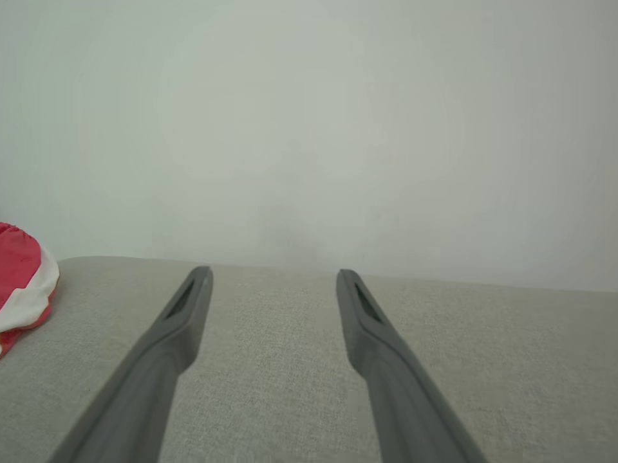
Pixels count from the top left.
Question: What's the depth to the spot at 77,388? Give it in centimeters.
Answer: About 24.5 centimeters

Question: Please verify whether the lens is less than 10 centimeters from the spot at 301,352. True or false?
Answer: False

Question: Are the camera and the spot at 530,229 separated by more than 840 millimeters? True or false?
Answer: False

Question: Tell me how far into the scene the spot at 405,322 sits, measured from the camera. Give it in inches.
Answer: About 11.7 inches

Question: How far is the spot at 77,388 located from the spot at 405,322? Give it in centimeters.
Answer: About 30.2 centimeters

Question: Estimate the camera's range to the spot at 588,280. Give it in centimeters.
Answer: About 60.4 centimeters

